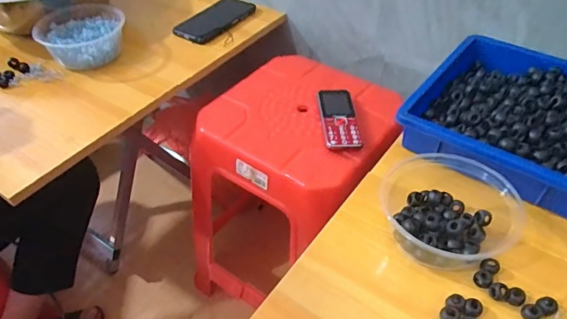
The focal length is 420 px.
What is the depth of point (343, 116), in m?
0.627
